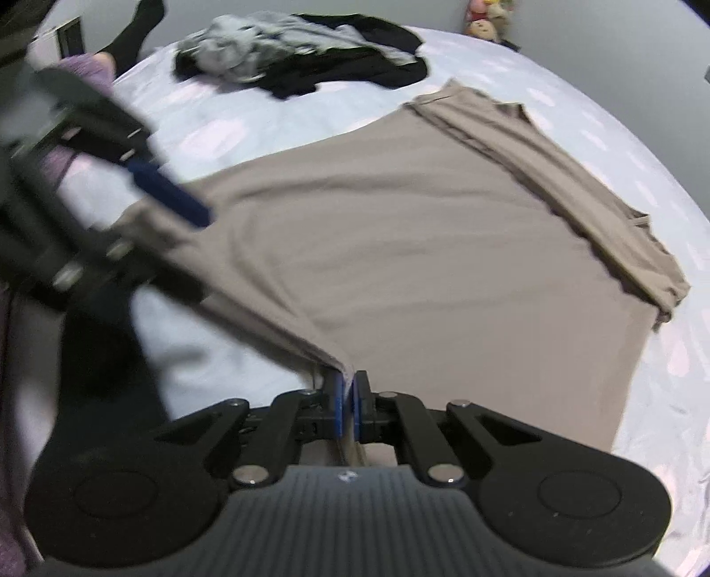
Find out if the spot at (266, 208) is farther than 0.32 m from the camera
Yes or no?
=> No
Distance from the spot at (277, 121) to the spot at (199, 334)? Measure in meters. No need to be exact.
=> About 0.24 m
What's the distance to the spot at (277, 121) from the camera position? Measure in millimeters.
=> About 300 mm
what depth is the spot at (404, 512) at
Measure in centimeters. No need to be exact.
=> About 4 cm
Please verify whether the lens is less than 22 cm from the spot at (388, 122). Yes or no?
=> No
